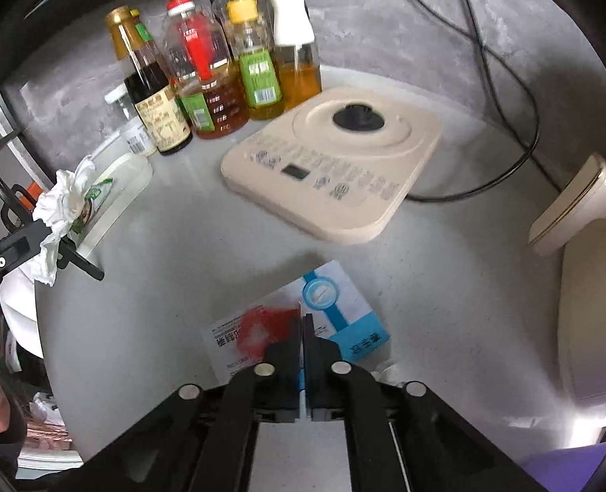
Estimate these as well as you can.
Straight-line distance, the point at 217,179 to the worktop at 179,240: 8 cm.
From where the picture was taken, the point at 217,179 is about 25 cm away.
The range from the camera to the red wrapper at 267,327 is 14 cm.
Of the box at 337,304 and the point at 121,279, the more distant from the viewpoint is the point at 121,279.
The segment joining the red wrapper at 267,327 and the box at 337,304 has a length of 4 cm.
The camera is separated from the point at 195,79 by 23 cm.
The point at 348,130 appears at a camera distance of 22 cm.
